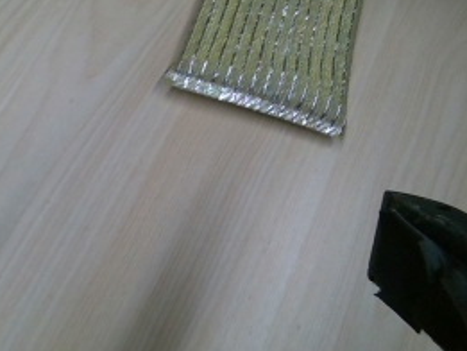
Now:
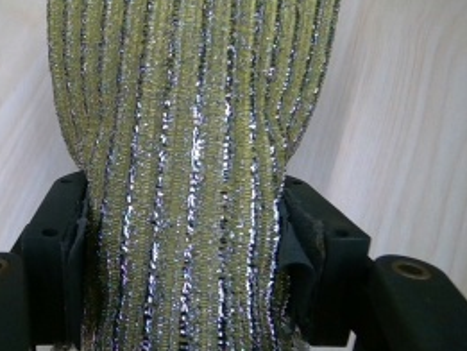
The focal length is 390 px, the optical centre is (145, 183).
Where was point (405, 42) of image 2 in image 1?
[418, 60]
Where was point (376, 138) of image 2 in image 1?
[391, 125]
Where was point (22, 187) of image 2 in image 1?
[126, 121]
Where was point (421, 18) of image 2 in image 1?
[432, 45]
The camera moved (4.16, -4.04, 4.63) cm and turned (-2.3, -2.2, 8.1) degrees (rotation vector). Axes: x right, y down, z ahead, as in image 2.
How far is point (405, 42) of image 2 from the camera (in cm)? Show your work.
Match in image 1: (418, 60)
Lens distortion: small
Without the rotation = (418, 60) rotated by (2.3, 2.2, -8.1) degrees = (423, -1)
Disparity in y = -1 - 42 = -43 px
Pixels from centre = -1 - 183 = -184 px
Depth = (focal length × move down - pixels from centre × move ahead) / disparity = (390 × (-4.04) - (-184) × 4.63) / (-43) = (-1575.6 - (-851.92)) / (-43) = -723.68 / (-43) = 16.8 cm
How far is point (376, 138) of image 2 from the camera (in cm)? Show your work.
Match in image 1: (391, 125)
Lens distortion: small
Without the rotation = (391, 125) rotated by (2.3, 2.2, -8.1) degrees = (402, 71)
Disparity in y = 71 - 138 = -67 px
Pixels from centre = 71 - 183 = -112 px
Depth = (focal length × move down - pixels from centre × move ahead) / disparity = (390 × (-4.04) - (-112) × 4.63) / (-67) = (-1575.6 - (-518.56)) / (-67) = -1057.04 / (-67) = 15.8 cm
